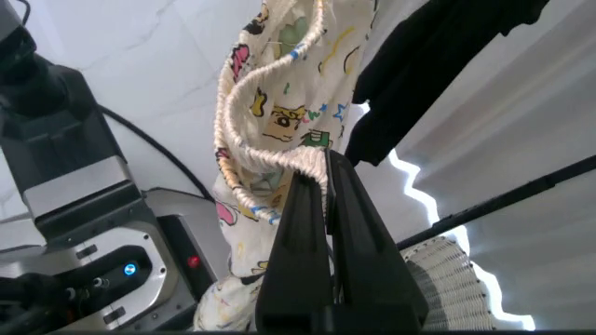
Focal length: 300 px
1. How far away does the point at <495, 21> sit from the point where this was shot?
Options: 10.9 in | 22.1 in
22.1 in
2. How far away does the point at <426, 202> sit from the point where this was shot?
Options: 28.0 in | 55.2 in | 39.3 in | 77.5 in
55.2 in
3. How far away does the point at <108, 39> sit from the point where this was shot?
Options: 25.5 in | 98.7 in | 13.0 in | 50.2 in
50.2 in
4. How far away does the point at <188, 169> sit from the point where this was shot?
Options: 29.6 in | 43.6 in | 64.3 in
43.6 in
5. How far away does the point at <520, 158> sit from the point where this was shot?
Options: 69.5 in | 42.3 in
42.3 in
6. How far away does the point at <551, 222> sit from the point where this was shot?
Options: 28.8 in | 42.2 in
42.2 in
